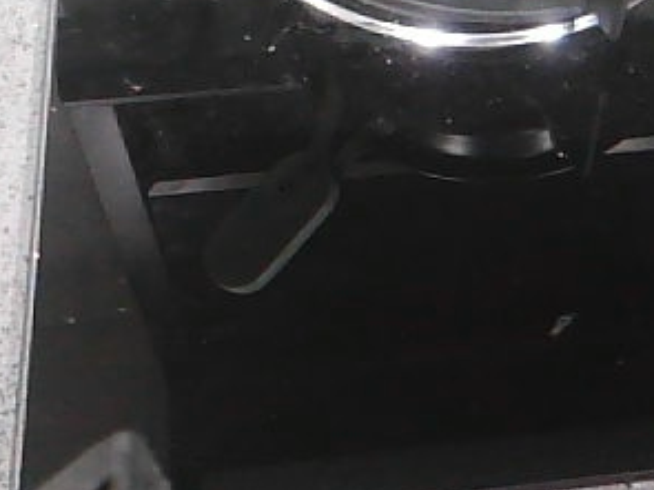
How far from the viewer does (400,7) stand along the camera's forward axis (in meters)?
0.357

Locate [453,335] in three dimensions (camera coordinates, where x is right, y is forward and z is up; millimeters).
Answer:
(35, 300, -25)

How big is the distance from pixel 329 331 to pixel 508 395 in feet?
0.174

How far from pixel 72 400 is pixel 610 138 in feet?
0.583

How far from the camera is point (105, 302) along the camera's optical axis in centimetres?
31.4

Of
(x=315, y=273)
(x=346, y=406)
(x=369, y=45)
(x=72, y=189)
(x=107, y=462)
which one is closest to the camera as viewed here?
(x=107, y=462)

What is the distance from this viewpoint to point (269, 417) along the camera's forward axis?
0.289 m

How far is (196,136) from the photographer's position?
1.137 feet

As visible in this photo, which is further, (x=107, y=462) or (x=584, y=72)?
(x=584, y=72)

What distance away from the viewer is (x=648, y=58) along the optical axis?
355mm

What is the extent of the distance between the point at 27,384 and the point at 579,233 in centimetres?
16.0

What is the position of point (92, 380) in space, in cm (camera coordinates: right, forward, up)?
(-6.3, 30.0, -3.6)

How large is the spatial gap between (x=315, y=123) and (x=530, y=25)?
0.257 feet

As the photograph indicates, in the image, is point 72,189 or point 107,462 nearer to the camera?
point 107,462

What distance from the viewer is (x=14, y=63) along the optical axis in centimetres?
37.2

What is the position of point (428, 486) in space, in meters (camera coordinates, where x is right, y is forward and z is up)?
(0.026, 0.276, -0.062)

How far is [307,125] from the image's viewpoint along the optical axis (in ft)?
1.138

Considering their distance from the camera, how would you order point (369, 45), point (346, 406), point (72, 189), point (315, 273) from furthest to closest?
1. point (369, 45)
2. point (72, 189)
3. point (315, 273)
4. point (346, 406)

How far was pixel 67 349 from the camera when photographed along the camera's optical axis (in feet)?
1.005

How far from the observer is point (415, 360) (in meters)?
0.296

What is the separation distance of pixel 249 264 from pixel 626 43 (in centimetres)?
14.9

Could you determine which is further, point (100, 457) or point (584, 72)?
point (584, 72)

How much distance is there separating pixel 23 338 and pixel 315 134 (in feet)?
0.347
